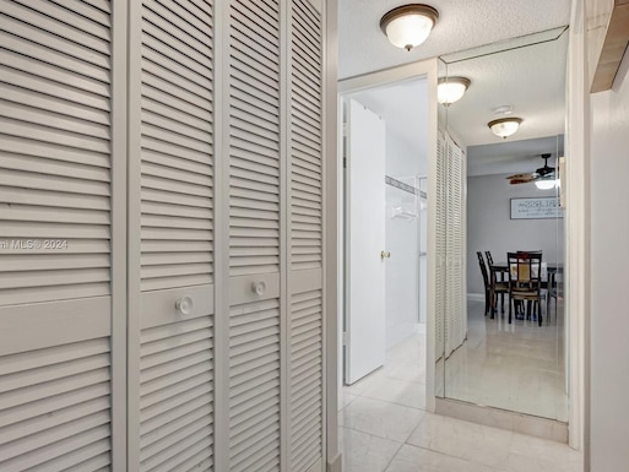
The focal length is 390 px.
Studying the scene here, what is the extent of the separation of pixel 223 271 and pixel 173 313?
219 mm

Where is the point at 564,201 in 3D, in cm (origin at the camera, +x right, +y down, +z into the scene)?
(153, -21, 242)

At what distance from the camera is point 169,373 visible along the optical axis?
1000 mm

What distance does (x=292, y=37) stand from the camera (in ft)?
5.00

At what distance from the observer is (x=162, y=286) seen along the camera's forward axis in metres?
0.98

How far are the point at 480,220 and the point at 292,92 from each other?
1.90m

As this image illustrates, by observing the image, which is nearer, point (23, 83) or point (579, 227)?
point (23, 83)

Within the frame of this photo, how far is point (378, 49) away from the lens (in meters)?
2.55

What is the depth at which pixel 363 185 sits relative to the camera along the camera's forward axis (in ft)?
11.1

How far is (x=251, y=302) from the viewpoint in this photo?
1301mm

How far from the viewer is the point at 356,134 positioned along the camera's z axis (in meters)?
3.26

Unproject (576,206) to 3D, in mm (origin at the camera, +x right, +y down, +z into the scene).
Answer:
(1381, -153, 2083)

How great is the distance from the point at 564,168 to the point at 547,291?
823 millimetres

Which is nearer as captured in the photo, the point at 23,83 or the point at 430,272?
the point at 23,83

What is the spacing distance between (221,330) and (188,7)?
920 mm

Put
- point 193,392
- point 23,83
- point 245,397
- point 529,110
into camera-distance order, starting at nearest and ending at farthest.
point 23,83
point 193,392
point 245,397
point 529,110

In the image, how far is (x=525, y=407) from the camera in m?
2.52

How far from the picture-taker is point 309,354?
164cm

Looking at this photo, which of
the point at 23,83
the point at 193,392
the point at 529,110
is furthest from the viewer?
the point at 529,110

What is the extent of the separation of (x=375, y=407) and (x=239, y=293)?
6.42 feet

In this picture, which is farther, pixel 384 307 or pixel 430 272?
pixel 384 307

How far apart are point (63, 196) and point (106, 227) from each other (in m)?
0.11

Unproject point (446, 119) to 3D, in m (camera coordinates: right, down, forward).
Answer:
(0.95, -0.84, 2.83)
